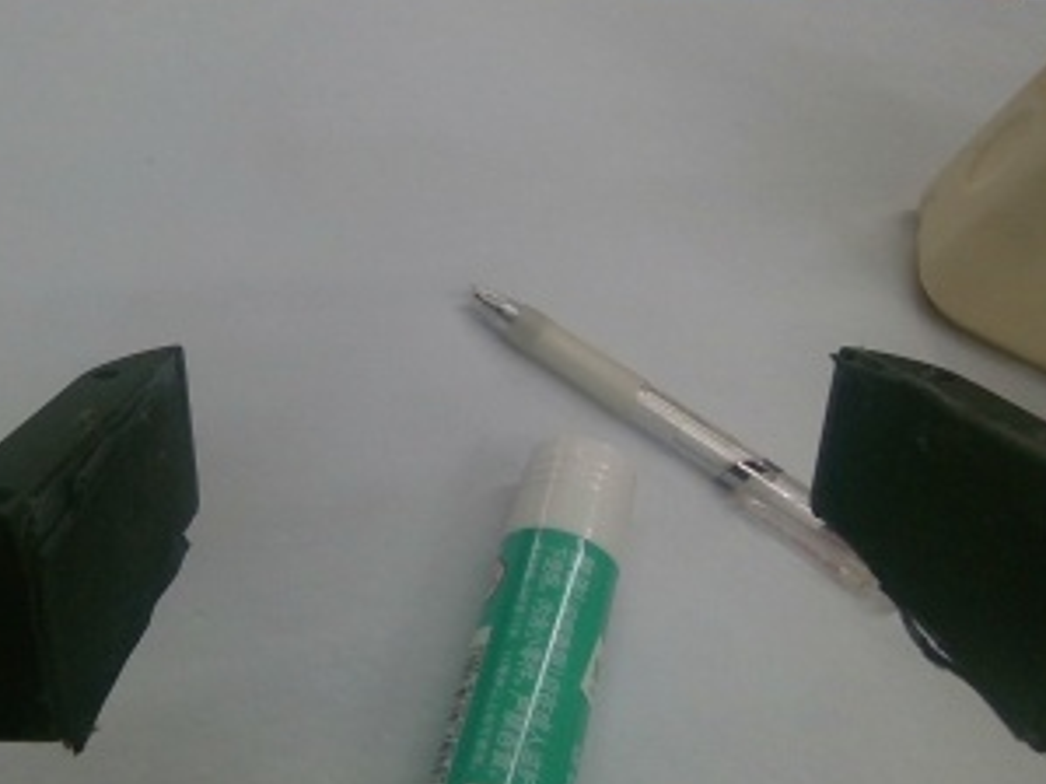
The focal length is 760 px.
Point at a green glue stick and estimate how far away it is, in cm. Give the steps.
Pixel: (523, 705)
Endpoints: (485, 609), (599, 642)
Apparent span = sqrt((599 - 485)^2 + (642 - 609)^2) = 119 px
Physical span: about 2.2 cm
Depth = focal length * physical span / apparent span = 760 * 2.2 / 119 = 14.1 cm
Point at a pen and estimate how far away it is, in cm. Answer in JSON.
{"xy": [767, 491], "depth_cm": 19.6}
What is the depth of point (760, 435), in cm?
21.5
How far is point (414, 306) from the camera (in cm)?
21.1
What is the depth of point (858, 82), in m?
0.364
